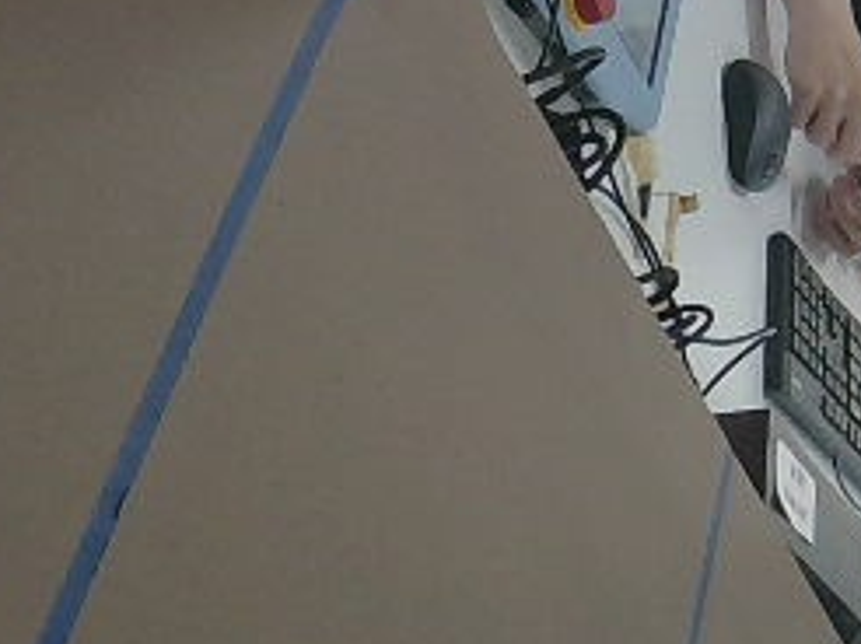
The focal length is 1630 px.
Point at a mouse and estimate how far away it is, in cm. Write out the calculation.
Position in the image: (757, 106)
Edges: (756, 64), (756, 190)
Size in pixels = 190 - 64 = 126 px
Physical size ~ 9.8 cm
Distance = focal length * physical size / size in pixels = 1630 * 9.8 / 126 = 126.8 cm
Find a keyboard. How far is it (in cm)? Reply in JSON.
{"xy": [834, 383], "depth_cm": 139.8}
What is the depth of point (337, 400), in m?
0.584
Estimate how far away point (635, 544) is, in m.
0.797
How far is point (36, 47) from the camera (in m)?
0.468
